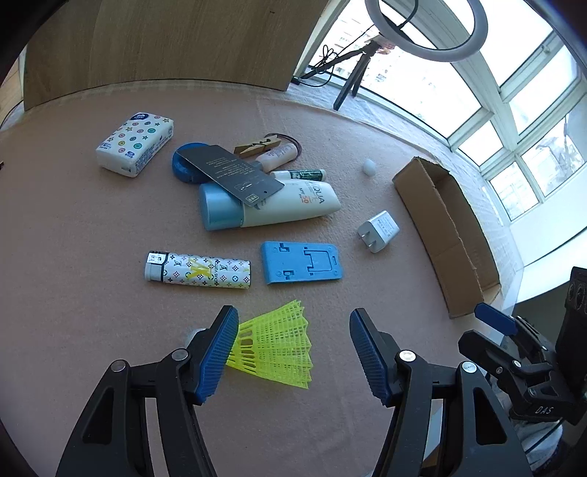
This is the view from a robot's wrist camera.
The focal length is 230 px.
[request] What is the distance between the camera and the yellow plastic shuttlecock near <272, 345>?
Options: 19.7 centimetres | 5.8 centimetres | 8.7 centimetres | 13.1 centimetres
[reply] 13.1 centimetres
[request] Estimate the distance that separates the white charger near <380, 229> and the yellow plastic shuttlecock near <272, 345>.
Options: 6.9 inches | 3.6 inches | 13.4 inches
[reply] 6.9 inches
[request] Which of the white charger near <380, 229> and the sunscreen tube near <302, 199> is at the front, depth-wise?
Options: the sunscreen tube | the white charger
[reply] the sunscreen tube
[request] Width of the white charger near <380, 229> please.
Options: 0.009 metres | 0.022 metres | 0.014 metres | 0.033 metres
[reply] 0.033 metres
